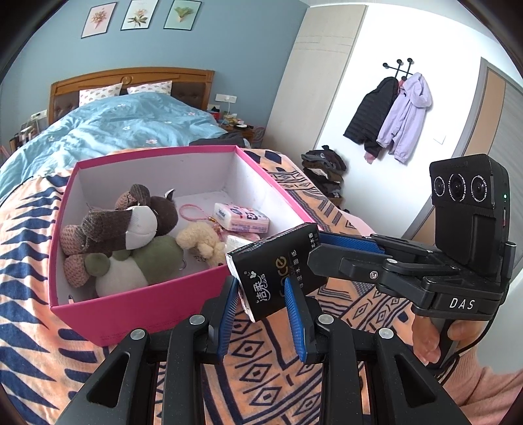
- In photo terms, if a rope tied to the brown plush toy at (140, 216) is pulled leftwards, does the brown plush toy move away from the centre or toward the centre?
- away from the centre
- If the arm must stay on the far side of the brown plush toy from the pink tissue pack, which side of the brown plush toy should it be on, left or right?
- left
